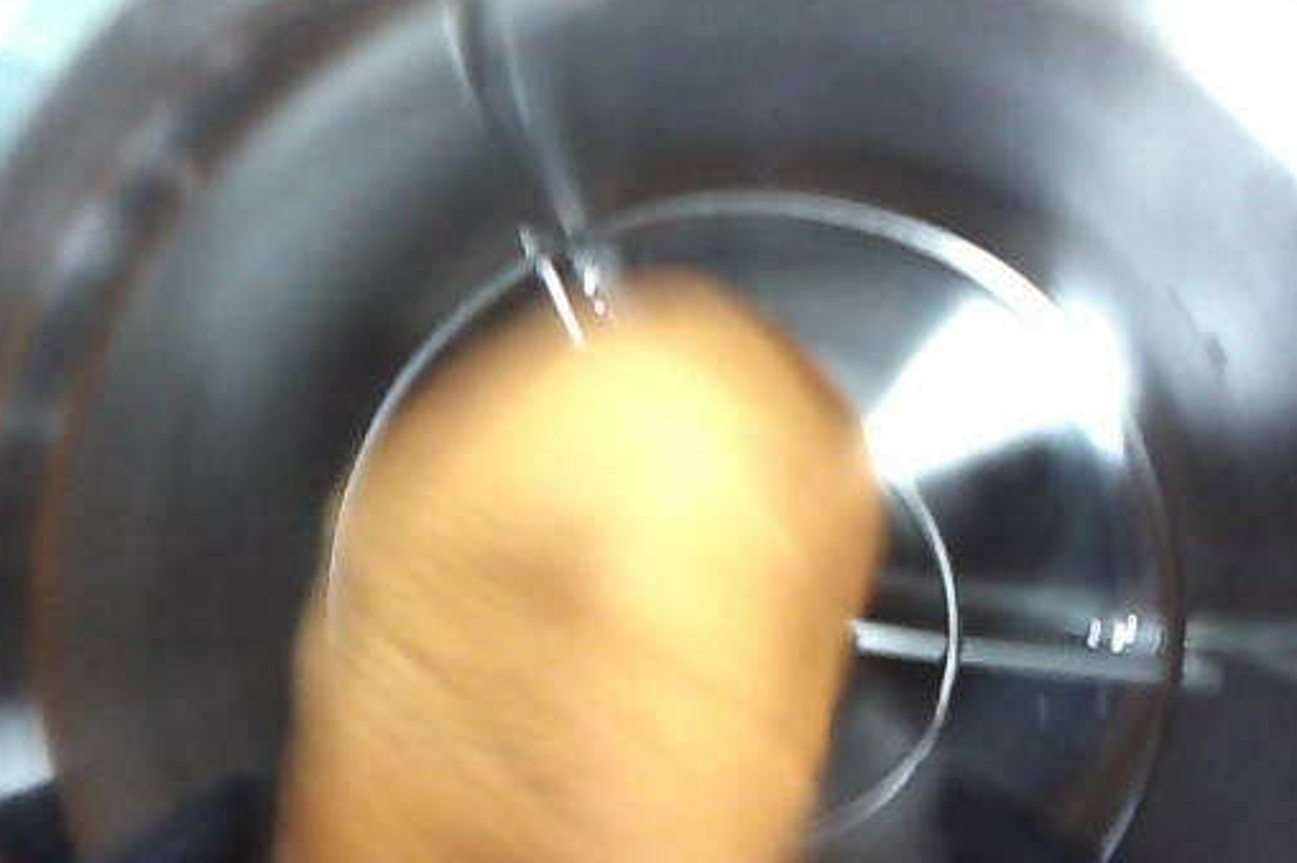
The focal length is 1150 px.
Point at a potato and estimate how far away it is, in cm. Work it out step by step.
Position in the image: (570, 652)
Edge pixels: (299, 648), (818, 774)
Span in pixels = √((818 - 299)² + (774 - 648)²) = 534 px
Real span ≈ 4.9 cm
Depth = focal length × real span / span in pixels = 1150 × 4.9 / 534 = 10.6 cm
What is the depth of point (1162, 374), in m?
0.135
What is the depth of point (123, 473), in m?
0.125
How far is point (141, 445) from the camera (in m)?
0.125
